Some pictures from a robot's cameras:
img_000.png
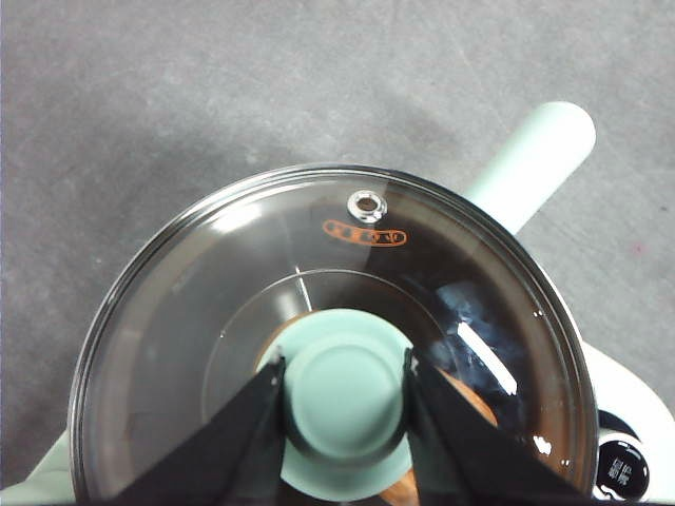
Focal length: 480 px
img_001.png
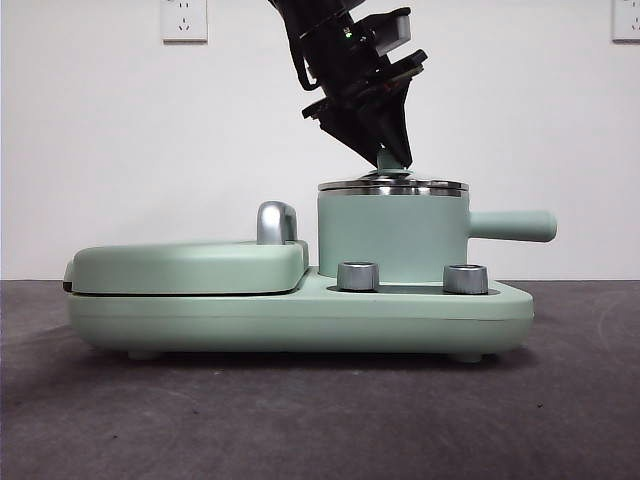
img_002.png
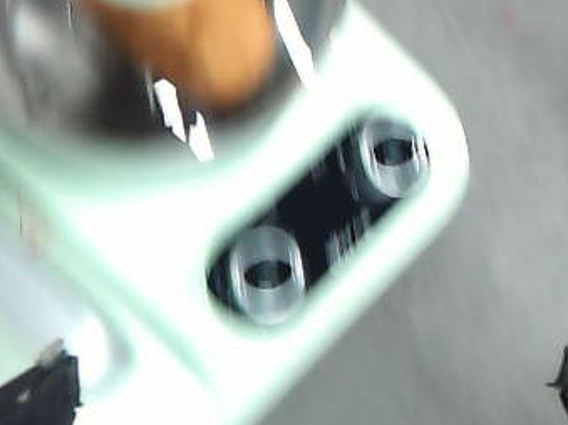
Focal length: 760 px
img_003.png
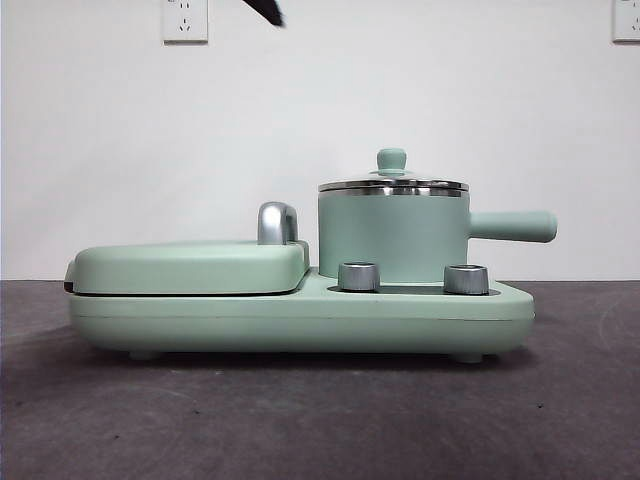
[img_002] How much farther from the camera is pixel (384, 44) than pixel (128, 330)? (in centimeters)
About 5.7 cm
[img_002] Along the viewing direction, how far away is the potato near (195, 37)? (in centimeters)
About 28.2 cm
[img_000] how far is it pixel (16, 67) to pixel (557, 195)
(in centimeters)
About 38.9 cm
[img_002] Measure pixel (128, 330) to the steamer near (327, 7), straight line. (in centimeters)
About 15.8 cm
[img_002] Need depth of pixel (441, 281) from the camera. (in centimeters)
About 43.0 cm
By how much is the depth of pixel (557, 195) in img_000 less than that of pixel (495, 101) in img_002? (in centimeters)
12.2 cm
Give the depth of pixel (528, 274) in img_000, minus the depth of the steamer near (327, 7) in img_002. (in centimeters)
-12.5 cm
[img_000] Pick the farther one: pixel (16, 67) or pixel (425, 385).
Pixel (16, 67)
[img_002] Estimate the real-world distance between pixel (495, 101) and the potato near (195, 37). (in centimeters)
About 23.4 cm
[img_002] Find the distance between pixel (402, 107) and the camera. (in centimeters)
About 37.9 cm
